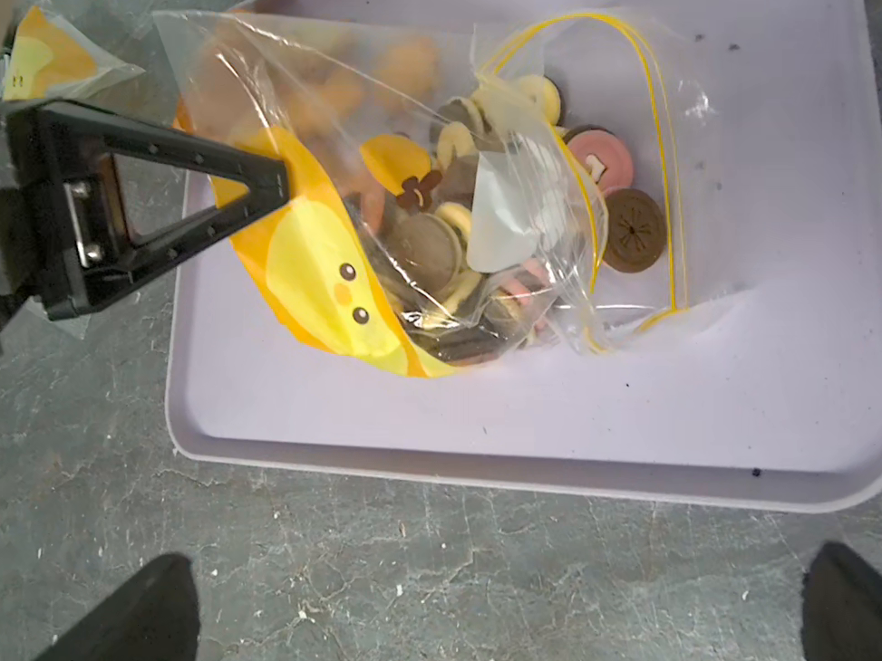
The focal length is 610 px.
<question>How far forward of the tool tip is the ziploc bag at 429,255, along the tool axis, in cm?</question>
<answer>13.9 cm</answer>
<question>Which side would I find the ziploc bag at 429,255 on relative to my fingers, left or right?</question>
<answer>left</answer>
